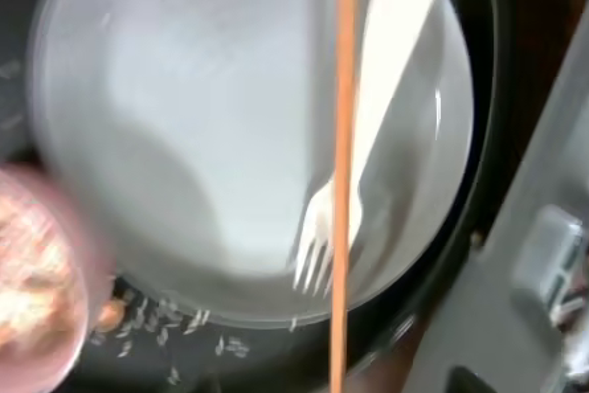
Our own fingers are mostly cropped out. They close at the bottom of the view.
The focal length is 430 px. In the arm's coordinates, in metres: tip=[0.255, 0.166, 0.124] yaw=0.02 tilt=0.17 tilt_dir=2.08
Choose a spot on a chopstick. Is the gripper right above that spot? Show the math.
Chopstick: at (342, 191)
Where the gripper would land: (343, 241)
Offset right in the image ≈ -0.001 m
Offset up in the image ≈ 0.024 m
Image right, in the arm's axes = (cos(yaw), sin(yaw)) = (cos(0.02), sin(0.02)) = (1.000, 0.020)
Image up, in the arm's axes = (-sin(yaw), cos(yaw)) = (-0.020, 1.000)
Move = offset right * image right + offset up * image up = -0.001 * (1.000, 0.020) + 0.024 * (-0.020, 1.000) = (-0.001, 0.024) m
New position = tip + move = (0.255, 0.166) + (-0.001, 0.024) = (0.254, 0.190) m
Distance to move = sqrt((-0.001)^2 + 0.024^2) = 0.024 m
Lined up (within 0.02 m)? 0.024 >= 0.02, so no
